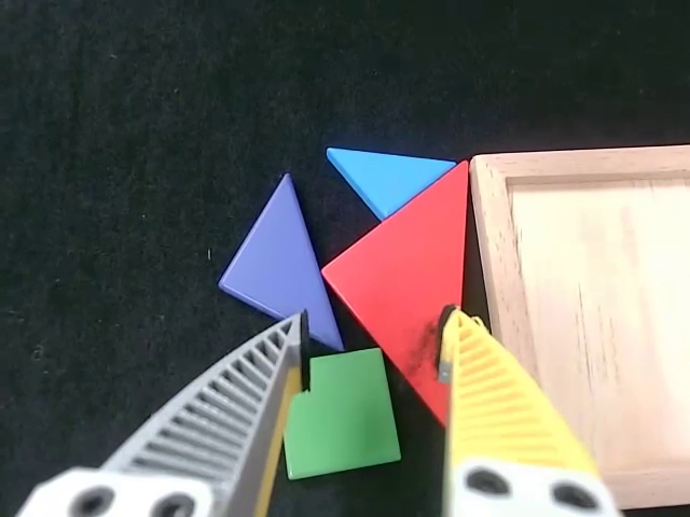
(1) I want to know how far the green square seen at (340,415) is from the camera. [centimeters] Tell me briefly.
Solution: The camera is separated from the green square seen at (340,415) by 15.3 cm.
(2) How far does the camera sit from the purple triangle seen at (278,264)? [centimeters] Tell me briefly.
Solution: From the viewpoint of this photo, the purple triangle seen at (278,264) is 16.6 cm away.
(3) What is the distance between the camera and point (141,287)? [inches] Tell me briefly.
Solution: Relative to the camera, point (141,287) sits at a depth of 6.8 in.
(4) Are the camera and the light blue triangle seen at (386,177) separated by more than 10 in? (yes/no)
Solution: no
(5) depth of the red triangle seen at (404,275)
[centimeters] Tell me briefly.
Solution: The depth of the red triangle seen at (404,275) is 16.6 cm.
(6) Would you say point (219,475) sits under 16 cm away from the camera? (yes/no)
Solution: yes
